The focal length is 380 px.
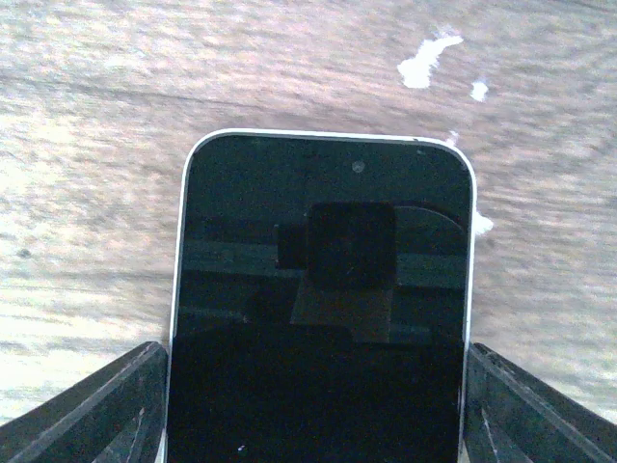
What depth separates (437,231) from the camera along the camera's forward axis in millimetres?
91

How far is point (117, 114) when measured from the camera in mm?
102

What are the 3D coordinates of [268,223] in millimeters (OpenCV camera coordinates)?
(-9, -2, 91)

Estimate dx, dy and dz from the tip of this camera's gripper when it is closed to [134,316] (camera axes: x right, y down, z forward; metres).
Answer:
(-0.047, -0.012, 0.004)

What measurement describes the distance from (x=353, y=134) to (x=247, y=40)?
0.039 meters

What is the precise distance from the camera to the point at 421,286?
0.293 ft

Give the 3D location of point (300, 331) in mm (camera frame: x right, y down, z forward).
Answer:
(-1, 24, 89)

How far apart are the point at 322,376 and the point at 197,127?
72 mm

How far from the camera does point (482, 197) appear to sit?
0.328 feet

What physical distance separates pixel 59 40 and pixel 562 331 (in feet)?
0.516

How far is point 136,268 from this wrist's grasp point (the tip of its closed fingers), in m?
0.053

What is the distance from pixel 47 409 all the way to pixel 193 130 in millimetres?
70

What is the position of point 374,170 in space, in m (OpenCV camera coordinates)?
(0.016, -0.015, 0.091)

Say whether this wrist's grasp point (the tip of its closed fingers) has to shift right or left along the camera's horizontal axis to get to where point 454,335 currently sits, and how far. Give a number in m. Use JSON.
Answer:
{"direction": "right", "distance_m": 0.034}

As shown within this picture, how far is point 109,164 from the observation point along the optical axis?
3.97 inches

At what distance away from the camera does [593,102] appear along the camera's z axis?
0.332ft

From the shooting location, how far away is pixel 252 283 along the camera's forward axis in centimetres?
9.0

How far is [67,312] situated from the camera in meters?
0.099

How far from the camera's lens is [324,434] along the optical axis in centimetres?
8.7

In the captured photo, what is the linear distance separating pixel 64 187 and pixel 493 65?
12.1 cm

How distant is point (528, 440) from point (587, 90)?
0.092m
